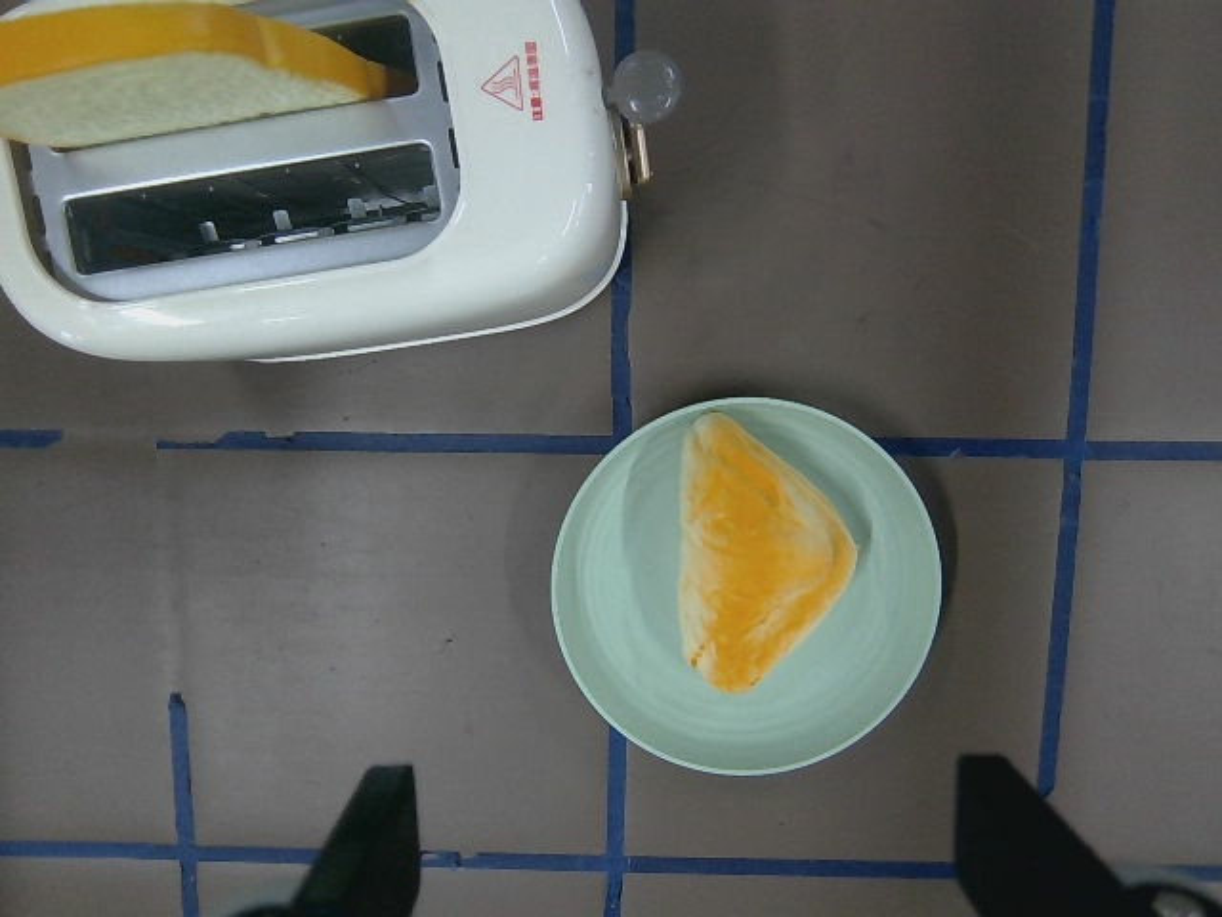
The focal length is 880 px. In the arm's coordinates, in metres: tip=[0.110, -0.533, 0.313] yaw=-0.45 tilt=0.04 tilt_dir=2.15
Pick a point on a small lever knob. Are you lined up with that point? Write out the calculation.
Small lever knob: pixel (642, 79)
Spot straight below the gripper: (659, 526)
Offset right in the image ≈ -0.004 m
Offset up in the image ≈ 0.178 m
Image right, in the arm's axes = (cos(yaw), sin(yaw)) = (cos(-0.45), sin(-0.45)) = (0.900, -0.435)
Image up, in the arm's axes = (-sin(yaw), cos(yaw)) = (0.435, 0.900)
Move = offset right × image right + offset up × image up = -0.004 × (0.900, -0.435) + 0.178 × (0.435, 0.900) = (0.074, 0.162) m
Target = tip + move = (0.110, -0.533) + (0.074, 0.162) = (0.184, -0.371) m
Distance to move = √(0.074² + 0.162²) = 0.178 m
Lined up (within 0.02 m)? 0.178 ≥ 0.02, so no
